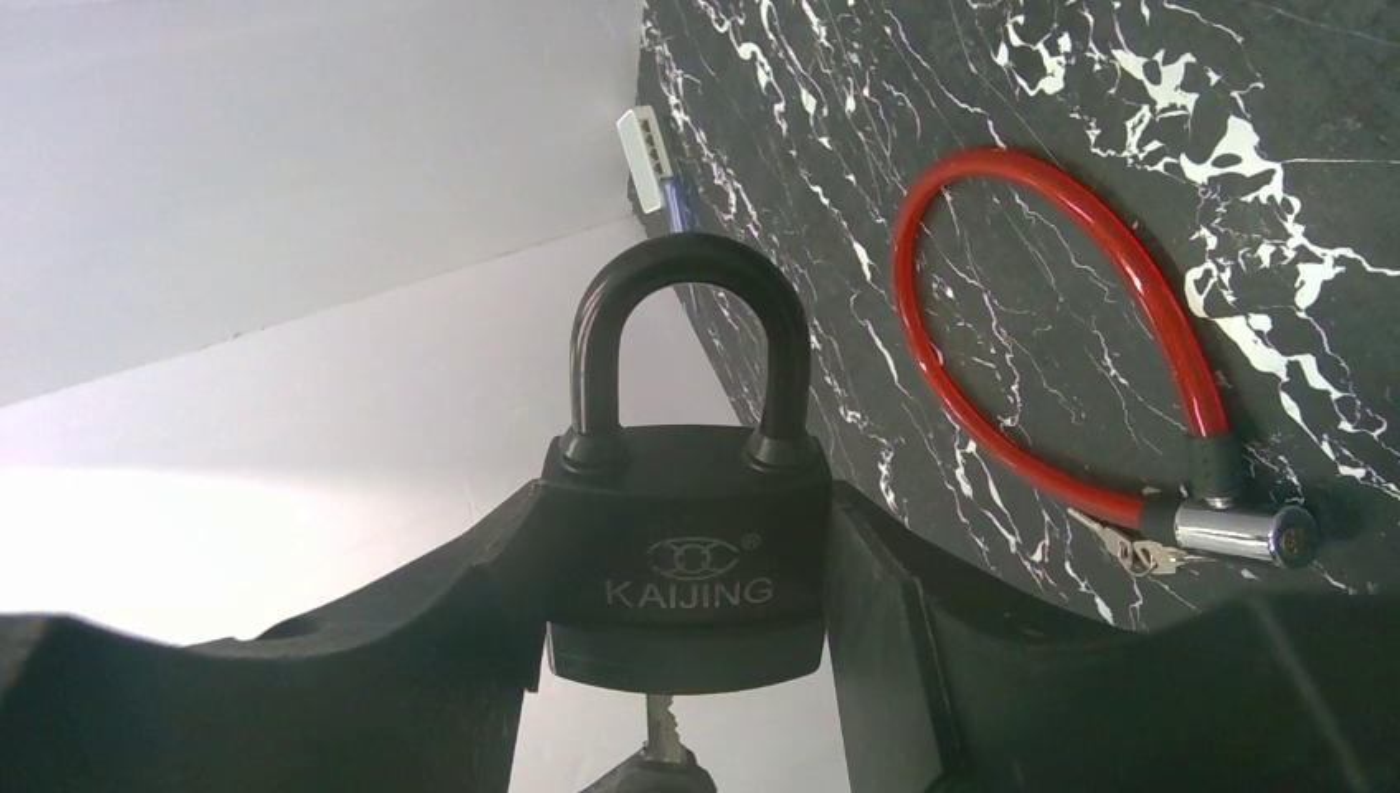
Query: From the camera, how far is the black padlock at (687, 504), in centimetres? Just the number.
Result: 12.9
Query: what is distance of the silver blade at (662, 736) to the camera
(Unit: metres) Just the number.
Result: 0.172
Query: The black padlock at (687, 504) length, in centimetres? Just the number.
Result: 8.7
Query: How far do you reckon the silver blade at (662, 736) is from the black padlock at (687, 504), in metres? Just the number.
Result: 0.076
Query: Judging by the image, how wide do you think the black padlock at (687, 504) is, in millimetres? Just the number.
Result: 54
